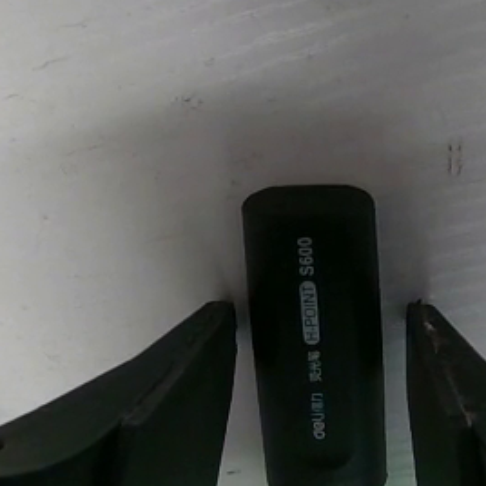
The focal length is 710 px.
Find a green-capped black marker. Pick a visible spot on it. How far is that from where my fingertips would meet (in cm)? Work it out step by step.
Where the fingertips would meet: pixel (317, 317), depth ≈ 14.9 cm
Green-capped black marker: pixel (311, 234), depth ≈ 12.7 cm
Forward = object depth - fingertip depth = 12.7 - 14.9 = -2.2 cm
Right of the fingertips ≈ 0.0 cm
Down from the fingertips ≈ -1.7 cm
Straight-line distance = √(forward² + right² + down²) = √((-2.2)² + 0.0² + (-1.7)²) = 2.8 cm
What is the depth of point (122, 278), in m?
0.145
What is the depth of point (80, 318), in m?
0.151
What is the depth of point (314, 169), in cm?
13.1
